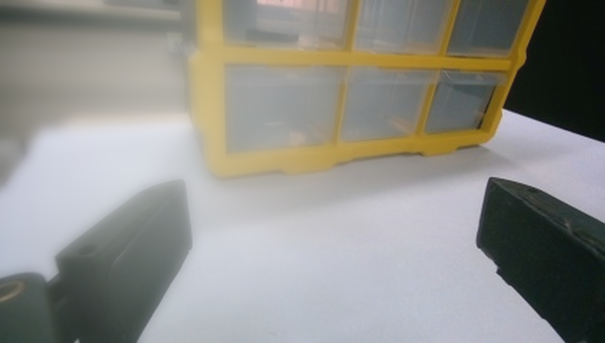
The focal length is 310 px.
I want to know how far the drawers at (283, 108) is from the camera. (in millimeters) 294 millimetres
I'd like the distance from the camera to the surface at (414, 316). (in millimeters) 185 millimetres
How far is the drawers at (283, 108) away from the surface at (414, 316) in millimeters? 202 millimetres
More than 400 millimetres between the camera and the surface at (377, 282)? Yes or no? No
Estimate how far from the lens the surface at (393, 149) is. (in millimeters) 367 millimetres
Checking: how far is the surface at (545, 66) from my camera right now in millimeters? 869 millimetres
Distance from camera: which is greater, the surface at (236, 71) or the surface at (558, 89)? The surface at (558, 89)
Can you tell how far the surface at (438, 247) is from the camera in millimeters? 242 millimetres
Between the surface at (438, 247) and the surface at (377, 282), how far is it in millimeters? 69 millimetres
